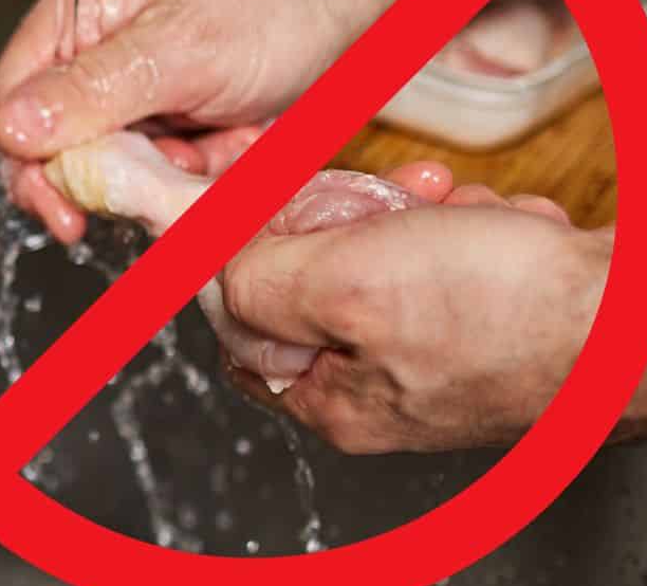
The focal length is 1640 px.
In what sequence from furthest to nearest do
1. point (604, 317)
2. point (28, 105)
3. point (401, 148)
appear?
point (401, 148)
point (28, 105)
point (604, 317)

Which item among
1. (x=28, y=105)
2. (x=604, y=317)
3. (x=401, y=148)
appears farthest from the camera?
(x=401, y=148)

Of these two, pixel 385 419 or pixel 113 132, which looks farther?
pixel 113 132

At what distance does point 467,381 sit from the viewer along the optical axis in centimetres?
50

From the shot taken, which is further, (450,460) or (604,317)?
(450,460)

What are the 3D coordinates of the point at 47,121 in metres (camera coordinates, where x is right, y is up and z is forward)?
(-0.10, 0.06, 0.61)

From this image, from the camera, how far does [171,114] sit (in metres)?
0.67

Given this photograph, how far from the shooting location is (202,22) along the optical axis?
651 mm

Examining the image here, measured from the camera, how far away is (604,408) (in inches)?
18.3

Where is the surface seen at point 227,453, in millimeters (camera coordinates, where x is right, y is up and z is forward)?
(-47, -78, 806)

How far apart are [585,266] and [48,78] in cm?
23

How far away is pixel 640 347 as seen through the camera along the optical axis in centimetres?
46

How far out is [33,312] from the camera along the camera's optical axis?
30.1 inches

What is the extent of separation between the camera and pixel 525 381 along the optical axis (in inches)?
19.6

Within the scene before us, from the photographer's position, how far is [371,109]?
1.59 feet

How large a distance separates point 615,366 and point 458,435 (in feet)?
0.25

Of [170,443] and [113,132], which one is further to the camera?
[170,443]

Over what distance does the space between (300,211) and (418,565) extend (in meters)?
0.12

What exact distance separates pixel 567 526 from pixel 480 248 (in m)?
0.24

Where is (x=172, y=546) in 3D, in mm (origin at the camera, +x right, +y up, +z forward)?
(-74, -125, 814)

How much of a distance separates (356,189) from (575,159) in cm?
24

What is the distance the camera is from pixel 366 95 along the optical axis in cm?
48

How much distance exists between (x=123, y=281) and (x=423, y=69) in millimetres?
341
